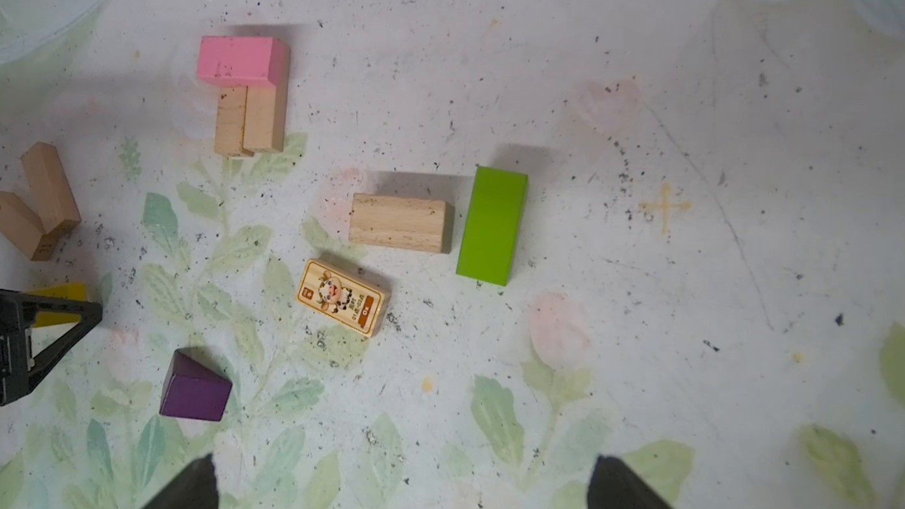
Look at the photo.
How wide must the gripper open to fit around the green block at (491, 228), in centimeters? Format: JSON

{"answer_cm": 3.0}

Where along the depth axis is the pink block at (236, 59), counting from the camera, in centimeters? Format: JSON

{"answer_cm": 30.6}

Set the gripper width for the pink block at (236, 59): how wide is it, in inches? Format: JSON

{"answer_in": 1.2}

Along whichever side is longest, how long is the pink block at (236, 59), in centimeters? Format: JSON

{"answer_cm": 6.4}

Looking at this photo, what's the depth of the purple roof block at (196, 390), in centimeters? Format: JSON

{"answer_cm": 31.2}

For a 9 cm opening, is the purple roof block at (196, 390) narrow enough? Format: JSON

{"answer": true}

